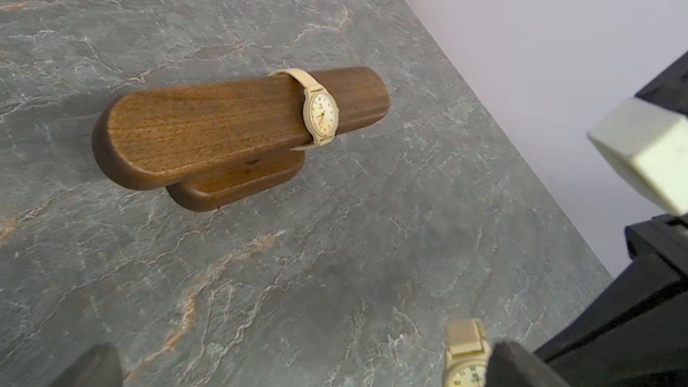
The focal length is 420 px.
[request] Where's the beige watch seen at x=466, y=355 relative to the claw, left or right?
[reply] Right.
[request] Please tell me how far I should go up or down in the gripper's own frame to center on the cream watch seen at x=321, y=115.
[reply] Down 3.6 cm.
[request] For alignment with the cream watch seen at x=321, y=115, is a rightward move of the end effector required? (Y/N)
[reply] Y.
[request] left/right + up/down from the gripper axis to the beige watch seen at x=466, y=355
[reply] Right 6.8 cm / down 6.3 cm.
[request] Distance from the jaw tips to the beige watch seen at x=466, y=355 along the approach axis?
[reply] 4.9 cm.
